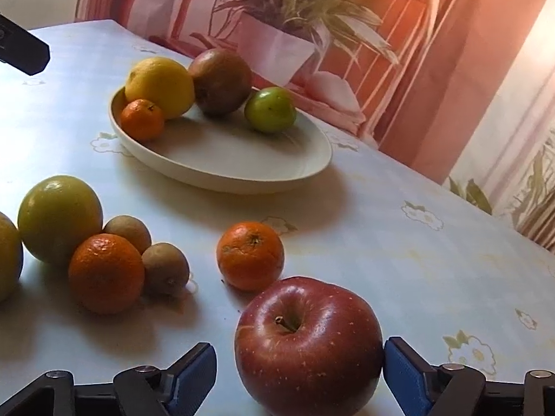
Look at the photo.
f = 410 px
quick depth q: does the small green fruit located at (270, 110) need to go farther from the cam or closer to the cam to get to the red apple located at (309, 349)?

Closer.

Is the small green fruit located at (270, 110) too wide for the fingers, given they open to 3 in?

No.

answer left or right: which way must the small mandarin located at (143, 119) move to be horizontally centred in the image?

Right.

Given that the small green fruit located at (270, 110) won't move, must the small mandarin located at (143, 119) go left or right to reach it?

Right.

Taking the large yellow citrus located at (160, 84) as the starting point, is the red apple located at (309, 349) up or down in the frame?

Down.

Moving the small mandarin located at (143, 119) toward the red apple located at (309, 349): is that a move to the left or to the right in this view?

Right.

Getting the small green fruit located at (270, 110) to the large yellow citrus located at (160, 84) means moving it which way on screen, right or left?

Left.

